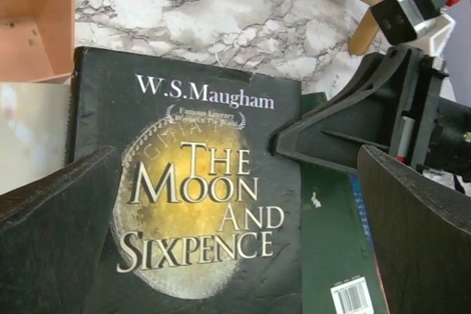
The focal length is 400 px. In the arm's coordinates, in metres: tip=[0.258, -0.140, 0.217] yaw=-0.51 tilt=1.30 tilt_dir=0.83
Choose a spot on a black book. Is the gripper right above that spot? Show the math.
Black book: at (200, 260)
Spot straight below the gripper: (68, 201)
Gap right in the picture ≈ 0.052 m
Gap up in the picture ≈ -0.041 m
Picture right, in the arm's axes = (cos(yaw), sin(yaw)) = (cos(-0.51), sin(-0.51)) = (0.873, -0.488)
Picture up, in the arm's axes = (-sin(yaw), cos(yaw)) = (0.488, 0.873)
Move = gap right × picture right + gap up × picture up = 0.052 × (0.873, -0.488) + (-0.041) × (0.488, 0.873) = (0.025, -0.061) m
New position = tip + move = (0.258, -0.140) + (0.025, -0.061) = (0.283, -0.201) m
Distance to move = √(0.025² + (-0.061)²) = 0.066 m
Lined up (within 0.02 m)? 0.066 ≥ 0.02, so no
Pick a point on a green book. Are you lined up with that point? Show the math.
Green book: at (341, 284)
Spot straight below the gripper: (68, 201)
Gap right in the picture ≈ 0.210 m
Gap up in the picture ≈ -0.064 m
Picture right, in the arm's axes = (cos(yaw), sin(yaw)) = (cos(-0.51), sin(-0.51)) = (0.873, -0.488)
Picture up, in the arm's axes = (-sin(yaw), cos(yaw)) = (0.488, 0.873)
Move = gap right × picture right + gap up × picture up = 0.210 × (0.873, -0.488) + (-0.064) × (0.488, 0.873) = (0.152, -0.158) m
New position = tip + move = (0.258, -0.140) + (0.152, -0.158) = (0.410, -0.298) m
Distance to move = √(0.152² + (-0.158)²) = 0.219 m
Lined up (within 0.02 m)? 0.219 ≥ 0.02, so no
